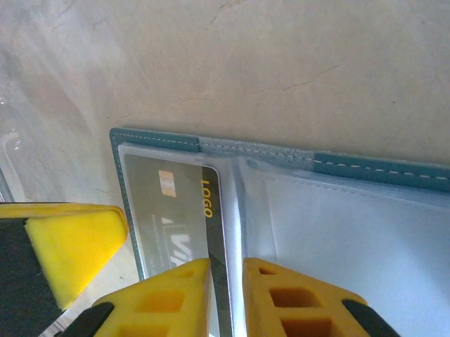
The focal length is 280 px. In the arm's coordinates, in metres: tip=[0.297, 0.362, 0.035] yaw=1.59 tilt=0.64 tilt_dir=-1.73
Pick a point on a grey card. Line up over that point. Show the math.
Grey card: at (172, 210)
Going straight down, the gripper lands at: (253, 247)
Gap right in the image ≈ -0.043 m
Gap up in the image ≈ 0.003 m
Image right, in the arm's axes = (cos(yaw), sin(yaw)) = (cos(1.59), sin(1.59)) = (-0.019, 1.000)
Image up, in the arm's axes = (-sin(yaw), cos(yaw)) = (-1.000, -0.019)
Move = gap right × image right + gap up × image up = -0.043 × (-0.019, 1.000) + 0.003 × (-1.000, -0.019) = (-0.002, -0.043) m
Target = tip + move = (0.297, 0.362) + (-0.002, -0.043) = (0.295, 0.319) m
Distance to move = √((-0.002)² + (-0.043)²) = 0.043 m
Lined up before moving (within 0.02 m)? 0.043 ≥ 0.02, so no
